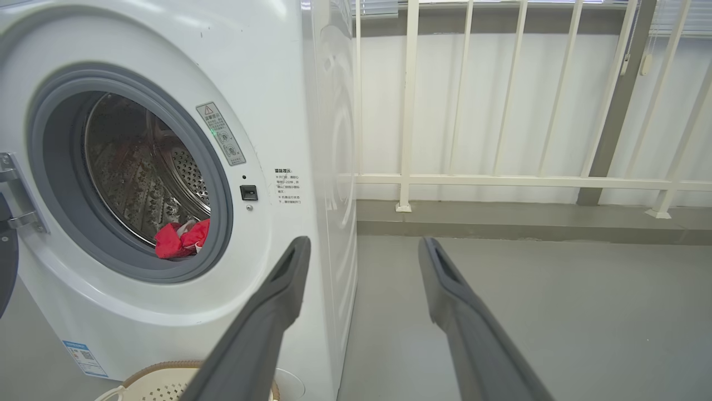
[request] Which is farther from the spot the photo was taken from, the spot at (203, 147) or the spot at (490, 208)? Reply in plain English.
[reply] Of the spot at (203, 147) and the spot at (490, 208), the one with the larger depth is the spot at (490, 208).
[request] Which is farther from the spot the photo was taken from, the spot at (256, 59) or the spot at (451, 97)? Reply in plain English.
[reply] Of the spot at (256, 59) and the spot at (451, 97), the one with the larger depth is the spot at (451, 97).
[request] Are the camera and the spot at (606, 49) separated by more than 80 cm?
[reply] Yes.
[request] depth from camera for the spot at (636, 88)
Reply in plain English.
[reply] The camera is separated from the spot at (636, 88) by 103.9 cm.
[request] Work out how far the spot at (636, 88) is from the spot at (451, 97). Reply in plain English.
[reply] In the real scene, the spot at (636, 88) and the spot at (451, 97) are separated by 72.0 cm, point to point.
